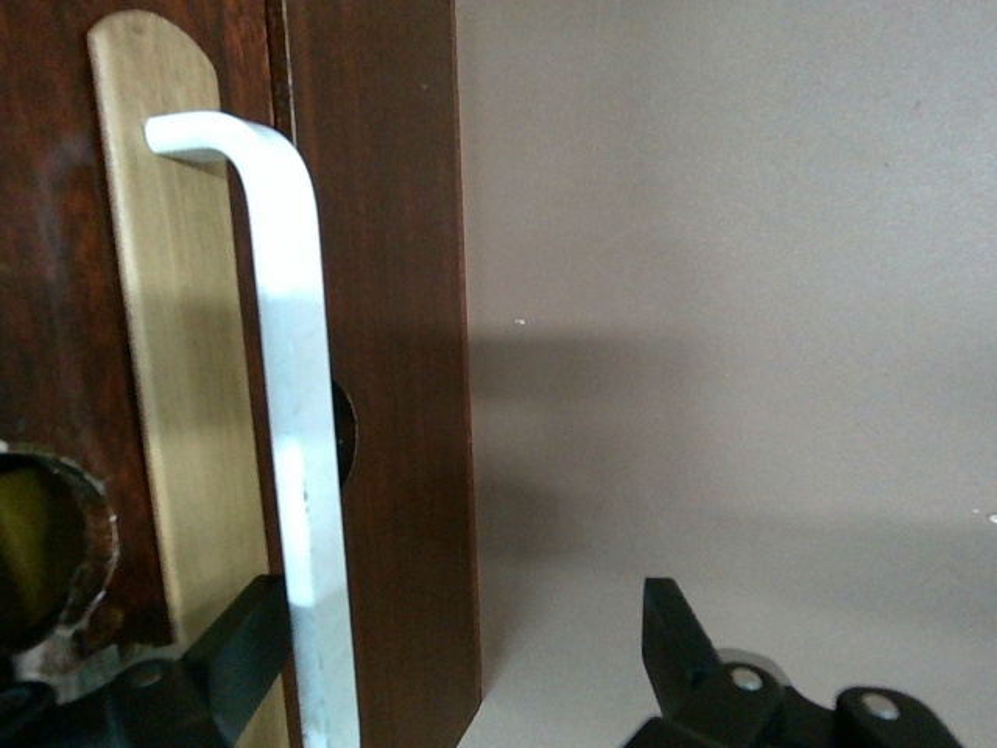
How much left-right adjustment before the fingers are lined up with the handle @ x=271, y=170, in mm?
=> 35 millimeters to the left
